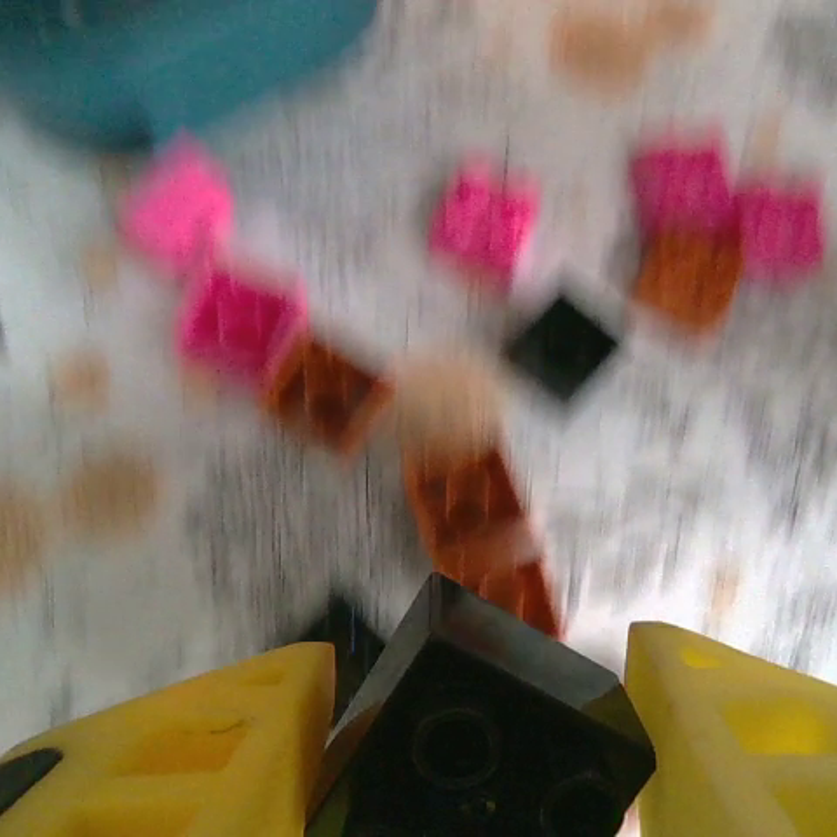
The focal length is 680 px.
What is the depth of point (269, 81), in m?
0.23
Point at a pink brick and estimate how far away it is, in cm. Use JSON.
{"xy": [241, 323], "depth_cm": 21.0}
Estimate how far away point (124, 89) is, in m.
0.20
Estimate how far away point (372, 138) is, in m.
0.26
